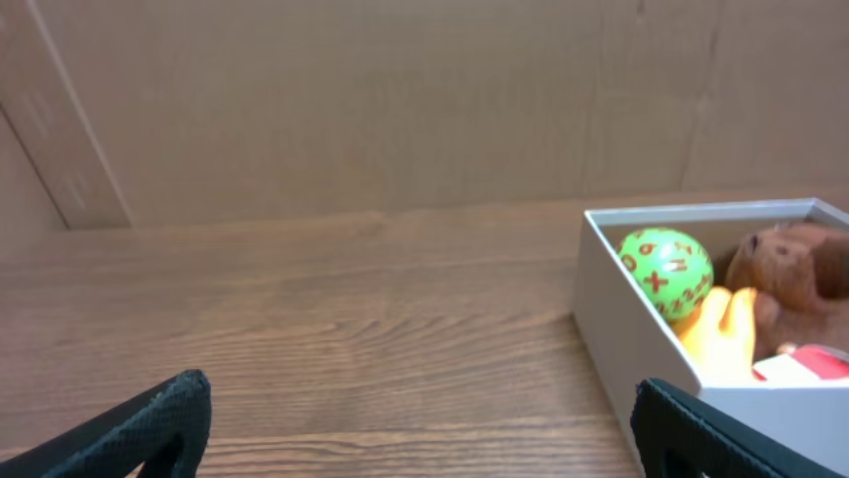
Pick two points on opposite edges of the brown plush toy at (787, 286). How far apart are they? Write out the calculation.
Physical size ~ 8.2 cm
Edge pixels: (787, 225), (787, 343)
Size in the image = 343 - 225 = 118 px
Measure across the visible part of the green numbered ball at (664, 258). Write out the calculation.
Physical size ~ 5.9 cm
Edge pixels: (643, 230), (698, 303)
Size in the image = sqrt((698 - 643)**2 + (303 - 230)**2) = 91 px
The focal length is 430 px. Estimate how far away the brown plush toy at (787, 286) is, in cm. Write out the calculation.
Depth = focal length * physical size / size in the image = 430 * 8.2 / 118 = 29.9 cm
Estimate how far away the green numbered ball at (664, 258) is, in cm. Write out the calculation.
Depth = focal length * physical size / size in the image = 430 * 5.9 / 91 = 27.9 cm
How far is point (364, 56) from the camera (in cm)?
52.4
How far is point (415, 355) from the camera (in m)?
0.369
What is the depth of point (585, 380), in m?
0.333
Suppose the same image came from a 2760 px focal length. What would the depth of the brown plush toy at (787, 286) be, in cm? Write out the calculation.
Depth = focal length * physical size / size in the image = 2760 * 8.2 / 118 = 191.8 cm
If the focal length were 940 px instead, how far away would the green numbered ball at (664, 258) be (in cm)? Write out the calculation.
Depth = focal length * physical size / size in the image = 940 * 5.9 / 91 = 60.9 cm
